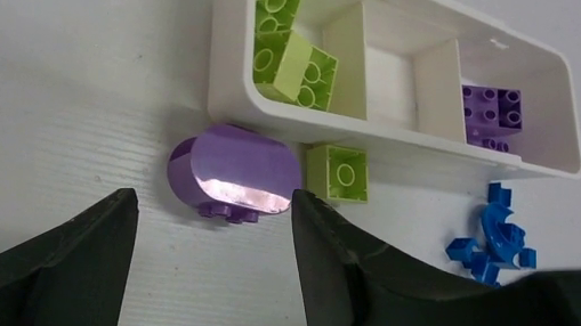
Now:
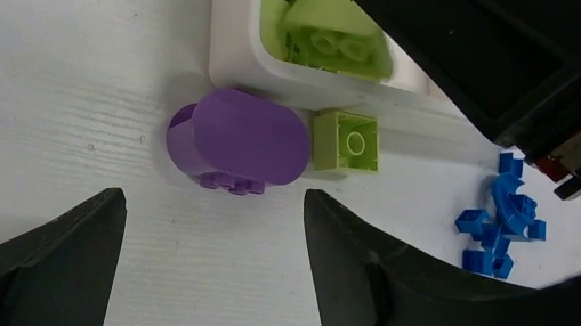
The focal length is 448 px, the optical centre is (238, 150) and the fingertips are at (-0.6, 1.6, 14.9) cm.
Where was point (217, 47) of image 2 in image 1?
[215, 86]
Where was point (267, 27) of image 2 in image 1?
[259, 69]
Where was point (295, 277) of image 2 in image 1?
[288, 302]
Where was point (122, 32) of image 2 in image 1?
[127, 72]
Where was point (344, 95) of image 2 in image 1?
[333, 129]
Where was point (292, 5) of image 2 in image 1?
[282, 48]
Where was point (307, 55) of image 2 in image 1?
[297, 94]
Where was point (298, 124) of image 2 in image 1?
[289, 156]
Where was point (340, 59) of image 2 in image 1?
[328, 98]
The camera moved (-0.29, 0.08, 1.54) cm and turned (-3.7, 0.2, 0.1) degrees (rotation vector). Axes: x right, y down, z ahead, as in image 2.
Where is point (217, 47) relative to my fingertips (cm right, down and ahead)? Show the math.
In image 1: (215, 86)
Lens distortion: small
With the camera's turn undone = (215, 86) rotated by (3.7, -0.2, -0.1) degrees = (213, 56)
Shift in y = 56 - 47 = 9 px, too small to triangulate
Estimated depth ≈ 21.6 cm
Right of the camera = (x - centre x) * depth / focal length = (217 - 238) * 21.6 / 448 = -1.0 cm
Down from the camera = (y - centre y) * depth / focal length = (47 - 150) * 21.6 / 448 = -5.0 cm
From the fingertips = (right, down, depth) - fingertips = (-1.0, -5.0, 21.6) - (-0.6, 1.6, 14.9) = (-0.4, -6.6, 6.7) cm
If I closed now, would that point be between the fingertips? no
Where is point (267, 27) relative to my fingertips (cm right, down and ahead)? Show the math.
In image 1: (259, 69)
Lens distortion: small, but there's too little parallax to triangulate reliably
Estimated depth ≈ 20.8 cm
Right of the camera = (x - centre x) * depth / focal length = (267 - 238) * 20.8 / 448 = 1.3 cm
Down from the camera = (y - centre y) * depth / focal length = (27 - 150) * 20.8 / 448 = -5.7 cm
From the fingertips = (right, down, depth) - fingertips = (1.3, -5.7, 20.8) - (-0.6, 1.6, 14.9) = (1.9, -7.3, 5.9) cm
If I closed now, would that point be between the fingertips? no
